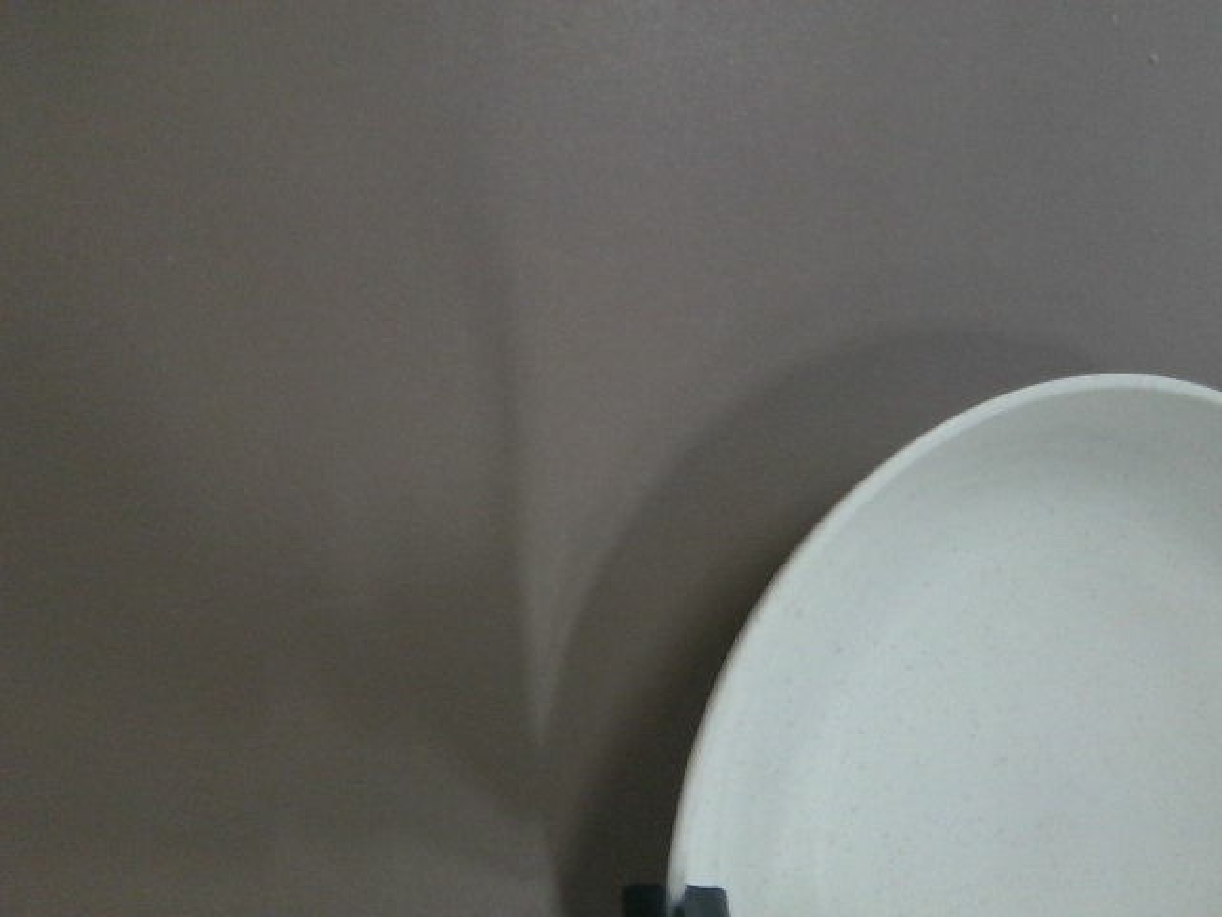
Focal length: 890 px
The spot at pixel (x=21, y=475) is 0 millimetres above the table.
